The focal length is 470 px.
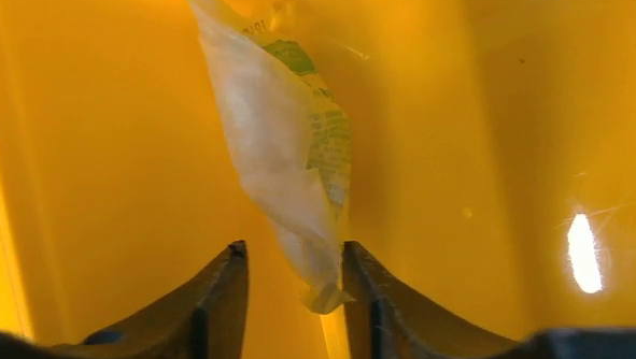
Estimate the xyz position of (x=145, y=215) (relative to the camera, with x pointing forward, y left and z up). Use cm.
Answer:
(13.5, 5.1, -1.1)

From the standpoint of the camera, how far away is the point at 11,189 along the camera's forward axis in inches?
4.11

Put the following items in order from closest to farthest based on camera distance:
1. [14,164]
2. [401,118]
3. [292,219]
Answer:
[14,164] < [292,219] < [401,118]

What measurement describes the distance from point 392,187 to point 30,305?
130 mm

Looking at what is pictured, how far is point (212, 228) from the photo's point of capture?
15.9 centimetres

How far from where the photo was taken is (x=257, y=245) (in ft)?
0.58

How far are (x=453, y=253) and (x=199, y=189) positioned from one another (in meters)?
0.10

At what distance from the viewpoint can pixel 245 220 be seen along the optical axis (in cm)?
17.4

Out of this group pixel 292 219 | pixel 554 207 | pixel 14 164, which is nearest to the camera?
pixel 14 164

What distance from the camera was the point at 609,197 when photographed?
153 millimetres

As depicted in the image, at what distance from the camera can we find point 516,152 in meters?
0.17

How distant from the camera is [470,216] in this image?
17.4cm

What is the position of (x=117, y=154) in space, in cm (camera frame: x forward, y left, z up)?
(12.9, 5.6, 0.7)

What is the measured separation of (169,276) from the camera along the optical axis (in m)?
0.14

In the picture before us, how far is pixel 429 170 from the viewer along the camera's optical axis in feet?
0.59

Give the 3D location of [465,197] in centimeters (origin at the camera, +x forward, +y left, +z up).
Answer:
(17.4, -5.4, -0.7)

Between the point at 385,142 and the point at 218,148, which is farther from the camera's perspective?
the point at 385,142

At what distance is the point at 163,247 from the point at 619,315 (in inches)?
5.83

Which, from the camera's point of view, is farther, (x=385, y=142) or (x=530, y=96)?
(x=385, y=142)

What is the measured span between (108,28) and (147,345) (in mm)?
97

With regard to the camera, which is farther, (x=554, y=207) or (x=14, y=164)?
(x=554, y=207)

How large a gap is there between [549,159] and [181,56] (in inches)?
5.04

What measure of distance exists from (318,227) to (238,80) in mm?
46
